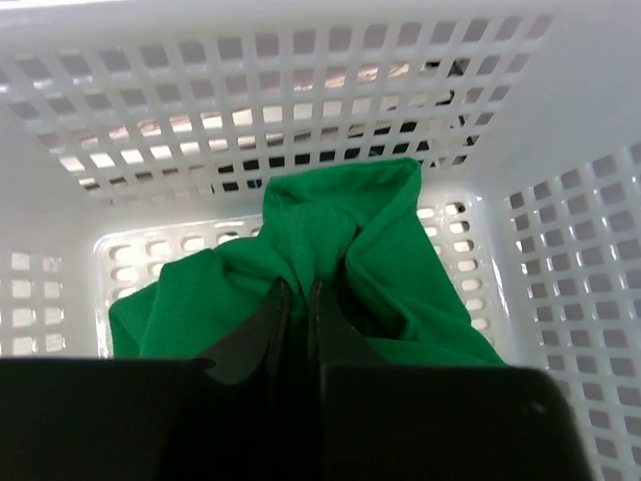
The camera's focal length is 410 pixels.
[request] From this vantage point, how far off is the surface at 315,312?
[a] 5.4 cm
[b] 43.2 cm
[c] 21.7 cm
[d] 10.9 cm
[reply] [d] 10.9 cm
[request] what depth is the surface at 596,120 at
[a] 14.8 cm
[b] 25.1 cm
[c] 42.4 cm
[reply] [a] 14.8 cm
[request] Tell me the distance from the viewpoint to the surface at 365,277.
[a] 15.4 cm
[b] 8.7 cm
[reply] [a] 15.4 cm
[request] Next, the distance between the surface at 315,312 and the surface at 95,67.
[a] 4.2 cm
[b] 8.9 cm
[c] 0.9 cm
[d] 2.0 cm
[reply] [b] 8.9 cm
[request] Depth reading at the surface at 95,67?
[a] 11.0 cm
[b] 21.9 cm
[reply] [a] 11.0 cm
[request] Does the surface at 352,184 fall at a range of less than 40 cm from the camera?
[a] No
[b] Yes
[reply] [b] Yes
